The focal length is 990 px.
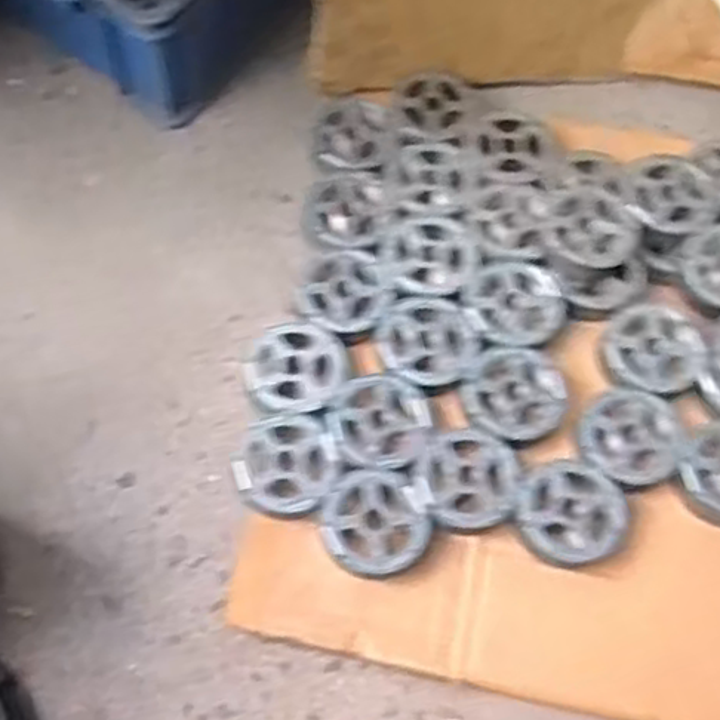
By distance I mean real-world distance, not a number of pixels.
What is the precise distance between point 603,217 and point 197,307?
1.144 ft

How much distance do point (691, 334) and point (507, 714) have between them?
331mm

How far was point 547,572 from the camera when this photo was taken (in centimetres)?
76.4

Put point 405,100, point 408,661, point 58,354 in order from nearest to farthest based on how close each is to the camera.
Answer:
point 408,661, point 58,354, point 405,100

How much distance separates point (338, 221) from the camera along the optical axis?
0.855 metres

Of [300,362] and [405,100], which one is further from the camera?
[405,100]

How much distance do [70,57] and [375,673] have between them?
0.640m

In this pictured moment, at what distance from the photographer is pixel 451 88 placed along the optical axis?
0.924 meters

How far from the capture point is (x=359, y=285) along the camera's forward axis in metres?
0.825

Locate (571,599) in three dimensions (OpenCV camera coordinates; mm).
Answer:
(160, 182, 764)

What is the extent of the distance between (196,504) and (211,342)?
143mm

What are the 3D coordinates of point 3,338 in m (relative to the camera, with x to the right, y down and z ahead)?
(-0.304, -0.018, 0.833)

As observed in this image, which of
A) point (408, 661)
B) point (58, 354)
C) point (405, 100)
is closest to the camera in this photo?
point (408, 661)

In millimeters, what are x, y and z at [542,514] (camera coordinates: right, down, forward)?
(136, 116, 753)

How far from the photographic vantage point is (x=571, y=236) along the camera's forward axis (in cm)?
83.5

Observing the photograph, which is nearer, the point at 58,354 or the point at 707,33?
the point at 58,354

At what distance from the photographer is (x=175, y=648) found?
0.738 m

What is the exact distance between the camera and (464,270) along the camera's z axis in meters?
0.833

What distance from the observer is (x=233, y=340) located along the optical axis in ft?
2.779

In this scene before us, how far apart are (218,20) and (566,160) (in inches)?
13.26

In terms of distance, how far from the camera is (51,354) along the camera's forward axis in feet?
2.714

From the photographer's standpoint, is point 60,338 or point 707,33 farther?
point 707,33

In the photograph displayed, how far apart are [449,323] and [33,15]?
19.99 inches
